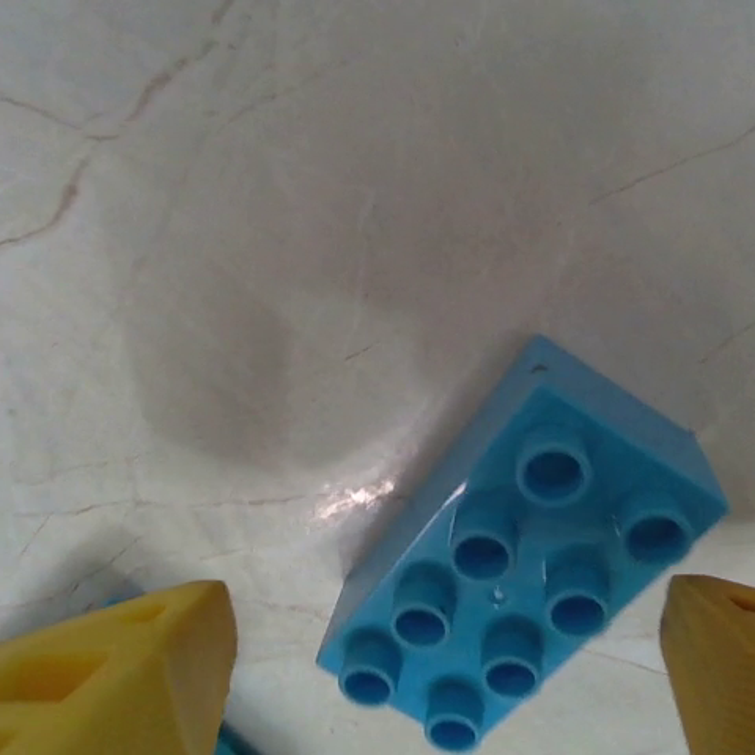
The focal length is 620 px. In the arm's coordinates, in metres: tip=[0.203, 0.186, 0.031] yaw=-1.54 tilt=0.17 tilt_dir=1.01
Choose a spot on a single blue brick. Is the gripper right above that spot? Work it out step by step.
Single blue brick: pixel (522, 552)
Going straight down, the gripper lands at: (446, 612)
Gap right in the image ≈ 0.011 m
Gap up in the image ≈ 0.011 m
Image right, in the arm's axes = (cos(yaw), sin(yaw)) = (cos(-1.54), sin(-1.54)) = (0.031, -1.000)
Image up, in the arm's axes = (-sin(yaw), cos(yaw)) = (1.000, 0.031)
Move = gap right × image right + gap up × image up = 0.011 × (0.031, -1.000) + 0.011 × (1.000, 0.031) = (0.011, -0.011) m
New position = tip + move = (0.203, 0.186) + (0.011, -0.011) = (0.214, 0.175) m
Length of the move = √(0.011² + (-0.011)²) = 0.016 m
Lined up (within 0.02 m)? 0.016 < 0.02, so yes
